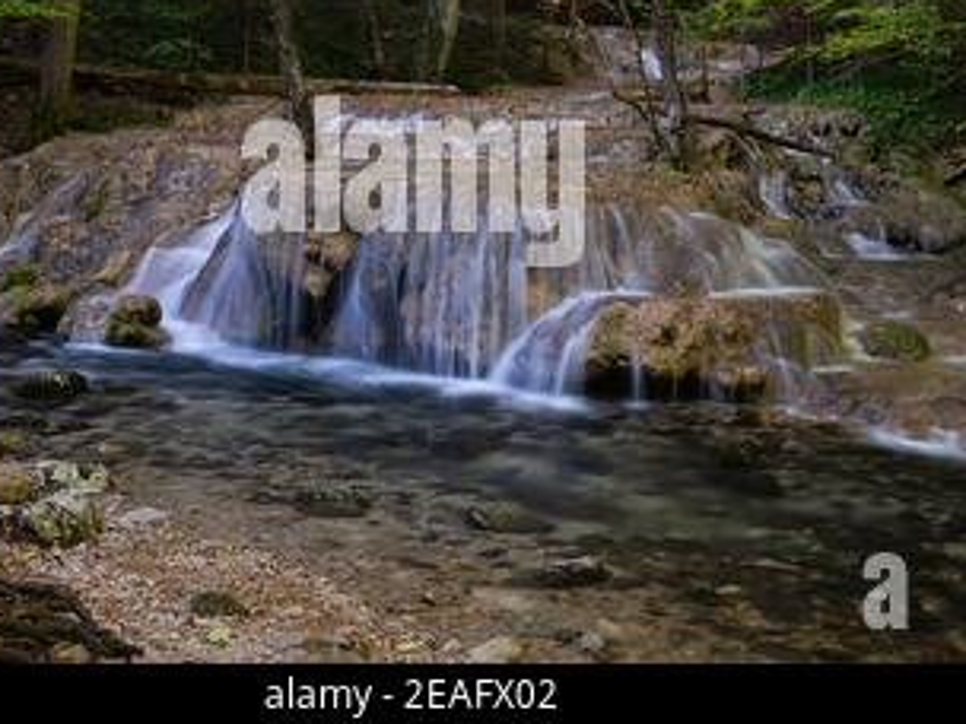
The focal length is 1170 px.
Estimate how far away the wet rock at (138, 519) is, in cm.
619.5
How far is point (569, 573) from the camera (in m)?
5.57
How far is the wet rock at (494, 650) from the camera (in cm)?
461.7
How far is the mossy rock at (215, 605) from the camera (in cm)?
495.3
